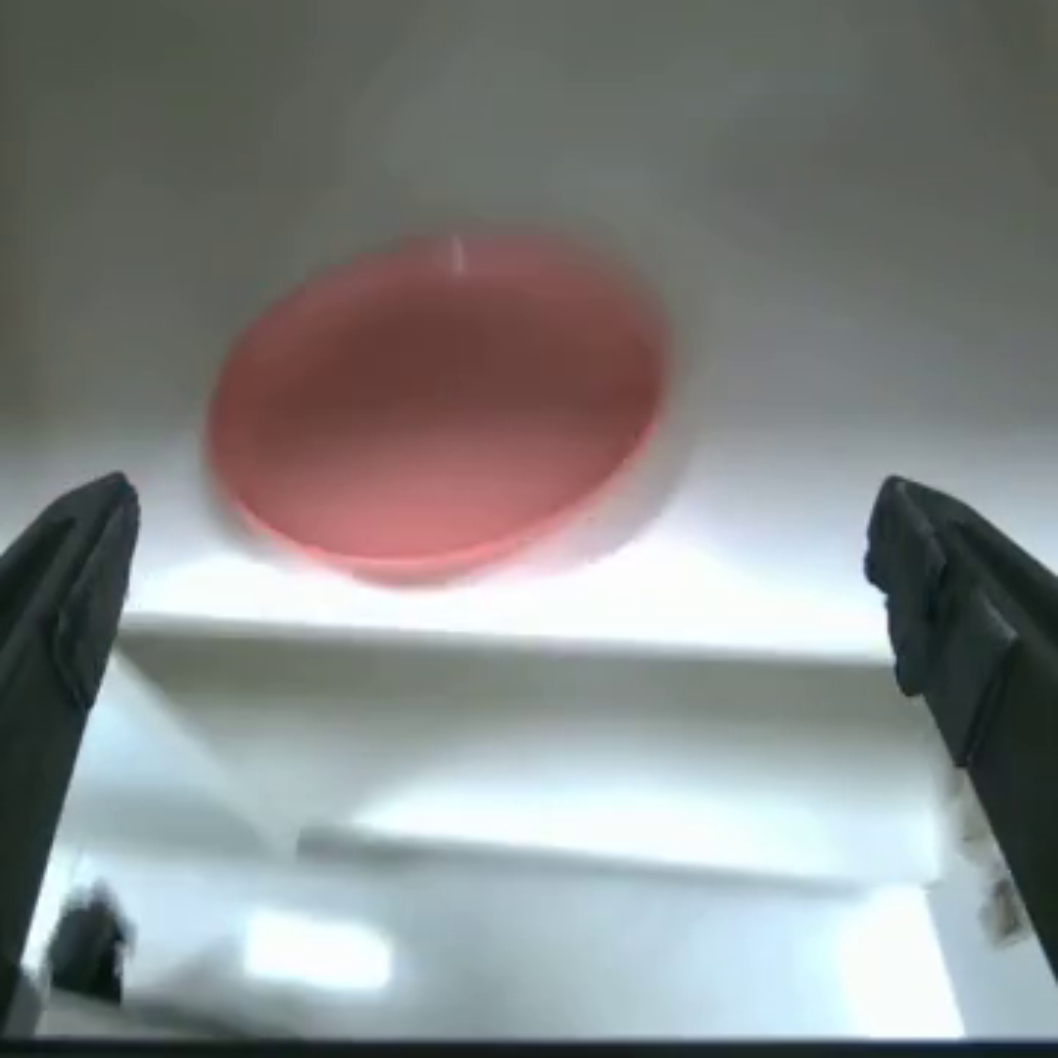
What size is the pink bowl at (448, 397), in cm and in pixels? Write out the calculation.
Physical size ≈ 16.4 cm
Opposite edges: (237, 503), (647, 298)
Apparent size = √((647 − 237)² + (503 − 298)²) = 458 px
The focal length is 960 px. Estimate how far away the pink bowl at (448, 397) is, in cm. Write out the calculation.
Depth = focal length × physical size ÷ apparent size = 960 × 16.4 ÷ 458 = 34.4 cm
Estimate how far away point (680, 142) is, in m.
0.412
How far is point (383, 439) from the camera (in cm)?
34.3
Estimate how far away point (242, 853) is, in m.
0.590
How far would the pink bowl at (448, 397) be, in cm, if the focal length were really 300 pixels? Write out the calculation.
Depth = focal length × physical size ÷ apparent size = 300 × 16.4 ÷ 458 = 10.7 cm
